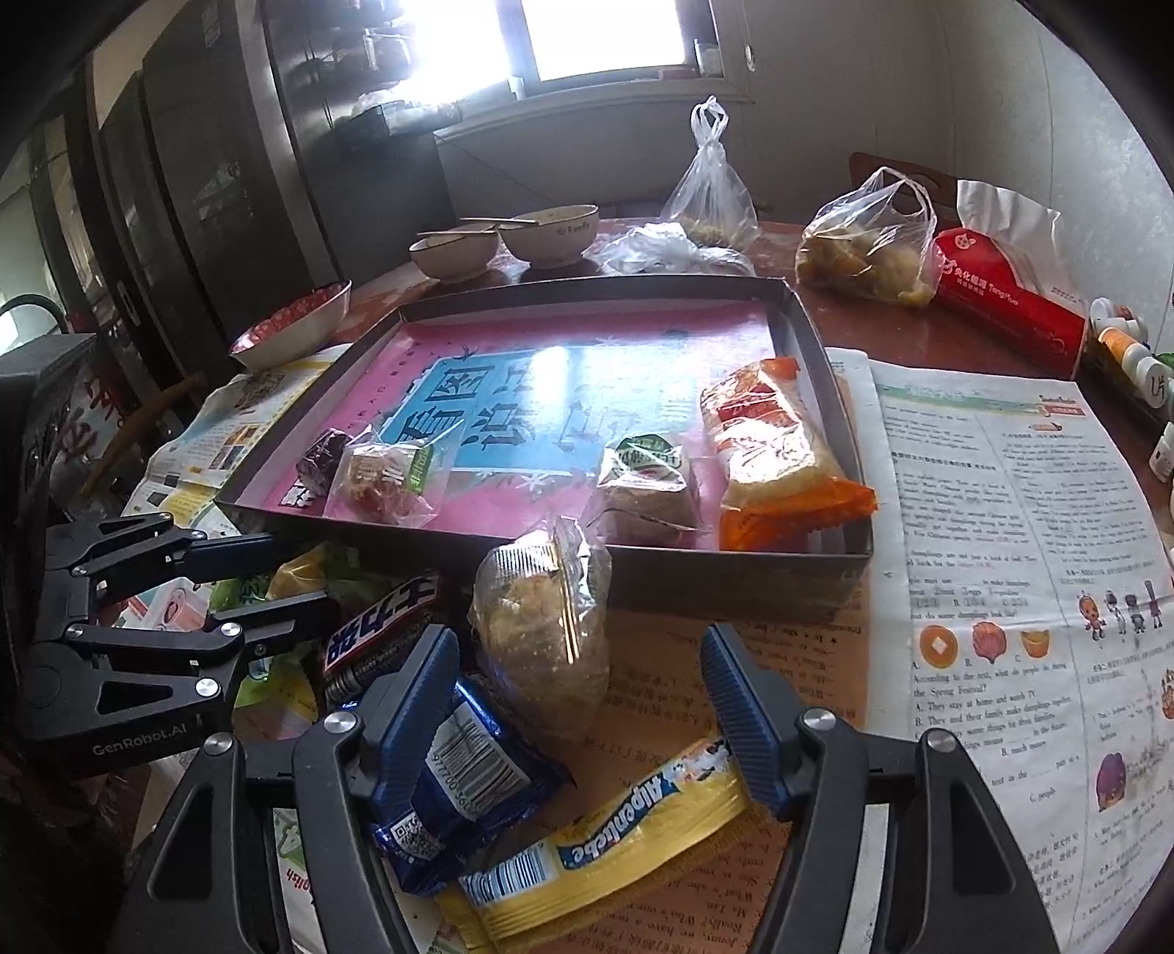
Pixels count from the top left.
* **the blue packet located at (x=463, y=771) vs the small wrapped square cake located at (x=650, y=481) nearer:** the blue packet
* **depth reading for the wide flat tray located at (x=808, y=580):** 12cm
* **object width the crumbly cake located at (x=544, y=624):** 4cm
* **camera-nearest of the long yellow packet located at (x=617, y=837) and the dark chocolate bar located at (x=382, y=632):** the long yellow packet
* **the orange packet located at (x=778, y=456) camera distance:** 13cm
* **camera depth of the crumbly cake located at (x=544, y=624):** 11cm
